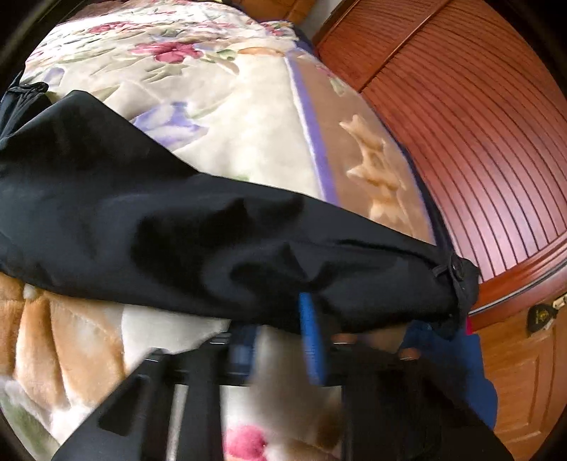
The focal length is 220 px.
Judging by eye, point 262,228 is 12.5 cm from the camera.
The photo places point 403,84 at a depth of 35.3 cm.
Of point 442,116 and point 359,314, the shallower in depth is point 359,314.
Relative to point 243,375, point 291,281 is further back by 5.0 cm.
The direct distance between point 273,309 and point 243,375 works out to 4.7 cm.
